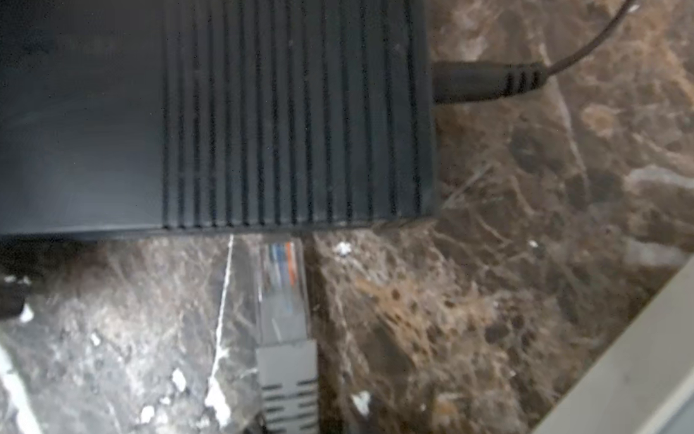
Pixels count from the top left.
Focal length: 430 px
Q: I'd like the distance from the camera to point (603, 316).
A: 10.6 centimetres.
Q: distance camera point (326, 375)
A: 10.1 centimetres.
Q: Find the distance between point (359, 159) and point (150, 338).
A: 6.6 centimetres.
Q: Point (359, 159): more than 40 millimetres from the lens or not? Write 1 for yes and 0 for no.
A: 1
